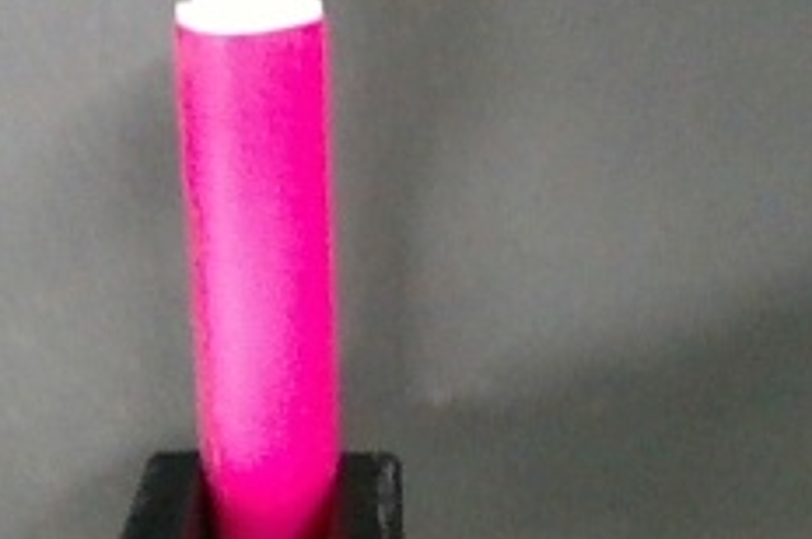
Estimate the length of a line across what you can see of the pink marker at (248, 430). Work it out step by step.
Actual size ≈ 1.4 cm
Opposite edges: (200, 432), (336, 428)
Size in pixels = √((336 − 200)² + (432 − 428)²) = 136 px
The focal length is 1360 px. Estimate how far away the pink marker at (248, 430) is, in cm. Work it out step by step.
Distance from the camera = focal length × actual size / size in pixels = 1360 × 1.4 / 136 = 14.0 cm
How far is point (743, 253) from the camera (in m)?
0.180
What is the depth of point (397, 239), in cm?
17.8
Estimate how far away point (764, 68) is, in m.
0.176
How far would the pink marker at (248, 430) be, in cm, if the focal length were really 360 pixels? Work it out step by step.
Distance from the camera = focal length × actual size / size in pixels = 360 × 1.4 / 136 = 3.7 cm
